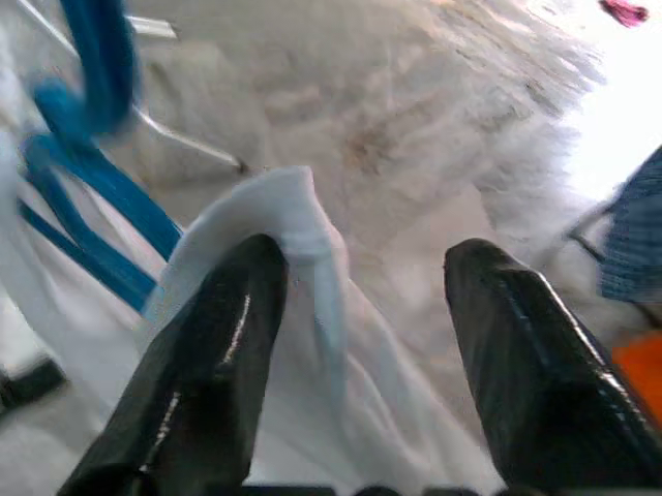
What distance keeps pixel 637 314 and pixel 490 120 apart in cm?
64.7

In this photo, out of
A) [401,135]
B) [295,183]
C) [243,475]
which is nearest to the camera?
[243,475]

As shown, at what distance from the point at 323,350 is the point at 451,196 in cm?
102.3

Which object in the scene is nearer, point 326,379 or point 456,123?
point 326,379

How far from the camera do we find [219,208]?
9.7cm

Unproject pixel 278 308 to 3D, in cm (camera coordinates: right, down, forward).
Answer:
(-1.1, 1.3, 8.7)

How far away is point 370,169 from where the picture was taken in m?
1.06

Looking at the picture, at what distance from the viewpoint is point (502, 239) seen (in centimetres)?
102.4

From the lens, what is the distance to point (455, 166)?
3.679 ft

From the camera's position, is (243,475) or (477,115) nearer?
(243,475)

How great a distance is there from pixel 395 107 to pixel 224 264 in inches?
47.48

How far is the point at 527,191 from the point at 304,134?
0.61 m

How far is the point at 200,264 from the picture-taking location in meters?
0.10

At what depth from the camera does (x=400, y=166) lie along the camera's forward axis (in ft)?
3.56

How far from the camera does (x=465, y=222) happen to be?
3.384 ft

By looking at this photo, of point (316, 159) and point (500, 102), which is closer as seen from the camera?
point (316, 159)

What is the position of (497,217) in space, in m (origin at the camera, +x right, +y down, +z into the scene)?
(0.417, -0.071, 1.056)

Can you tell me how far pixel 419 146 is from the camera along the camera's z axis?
3.725 feet

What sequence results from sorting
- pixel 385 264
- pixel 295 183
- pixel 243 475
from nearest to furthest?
pixel 243 475 < pixel 295 183 < pixel 385 264

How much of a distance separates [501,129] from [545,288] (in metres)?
1.31

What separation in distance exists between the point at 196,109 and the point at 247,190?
1.06 m

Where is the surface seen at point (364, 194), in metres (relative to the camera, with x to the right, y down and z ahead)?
(0.080, -0.123, 1.018)

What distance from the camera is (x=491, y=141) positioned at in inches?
47.40
